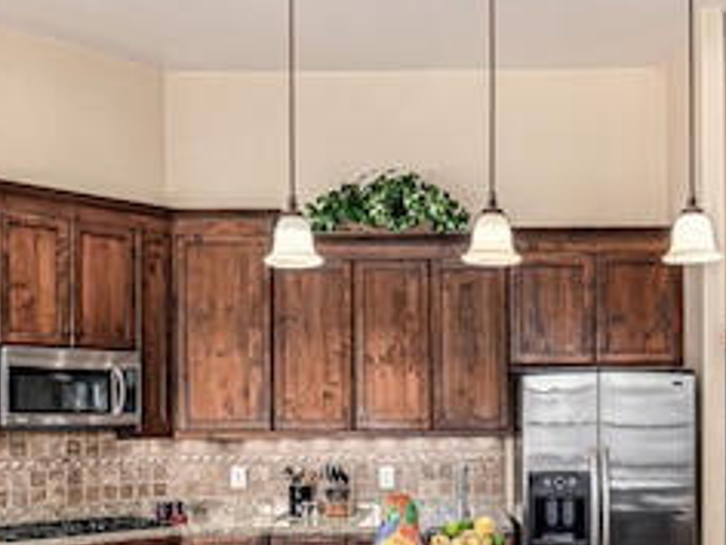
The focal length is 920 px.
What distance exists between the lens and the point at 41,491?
5.12 meters

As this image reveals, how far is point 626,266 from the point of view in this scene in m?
5.21

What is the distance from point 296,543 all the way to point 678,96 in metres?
3.39

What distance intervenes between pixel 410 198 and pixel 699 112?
1628 mm

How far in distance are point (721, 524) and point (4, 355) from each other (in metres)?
3.75

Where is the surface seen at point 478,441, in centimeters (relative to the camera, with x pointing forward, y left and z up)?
(546, -71, -104)

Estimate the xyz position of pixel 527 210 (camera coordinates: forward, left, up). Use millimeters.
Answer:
(5782, -1042, 361)

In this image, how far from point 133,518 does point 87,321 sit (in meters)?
1.15

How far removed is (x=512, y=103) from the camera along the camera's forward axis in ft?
19.4

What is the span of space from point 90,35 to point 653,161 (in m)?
3.33

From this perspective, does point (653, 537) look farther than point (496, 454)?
No

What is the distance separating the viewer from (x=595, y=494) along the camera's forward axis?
4.59m

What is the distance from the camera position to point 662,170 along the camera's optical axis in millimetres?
5649

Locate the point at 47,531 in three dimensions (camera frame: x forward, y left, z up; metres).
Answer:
(4.71, 1.60, -1.34)

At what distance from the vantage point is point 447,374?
524 cm

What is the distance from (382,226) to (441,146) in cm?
83

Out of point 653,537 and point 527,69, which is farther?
point 527,69

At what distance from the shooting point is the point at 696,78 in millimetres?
4864

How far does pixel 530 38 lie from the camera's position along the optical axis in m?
5.33

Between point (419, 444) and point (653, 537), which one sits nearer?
point (653, 537)

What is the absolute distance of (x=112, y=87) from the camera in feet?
19.1
